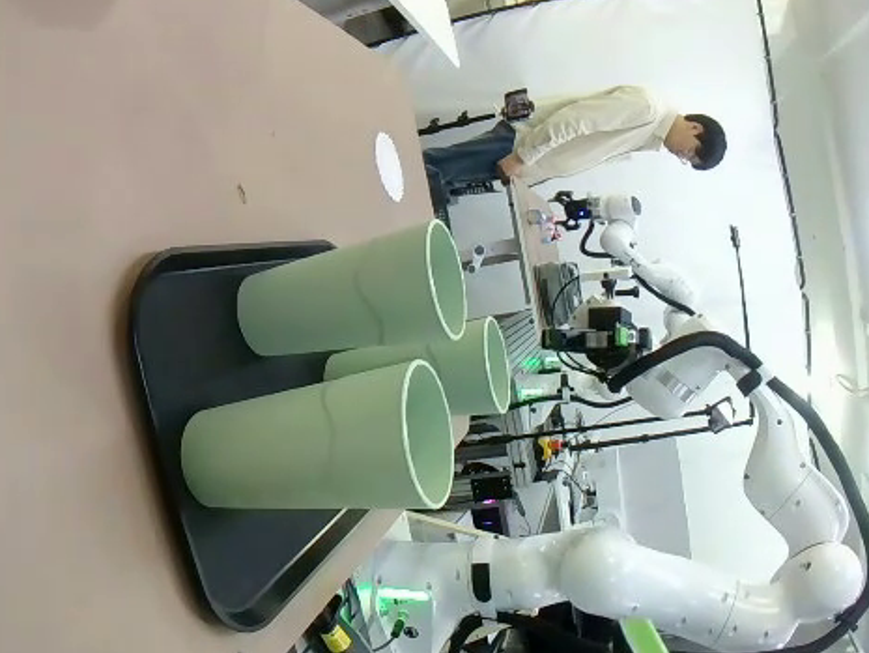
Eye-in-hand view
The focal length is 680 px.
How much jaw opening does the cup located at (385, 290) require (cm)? around 6.7 centimeters
